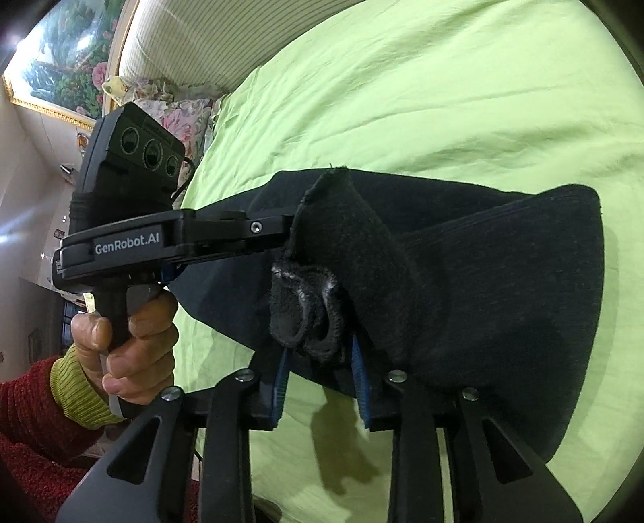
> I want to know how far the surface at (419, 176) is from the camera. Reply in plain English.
The z-distance from the camera to the surface at (419, 176) is 14.8 cm.
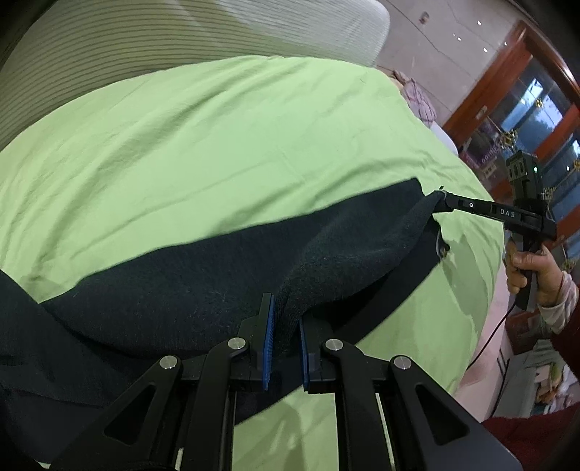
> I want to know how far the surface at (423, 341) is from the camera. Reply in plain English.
The z-distance from the camera to the surface at (423, 341) is 22.6 cm.
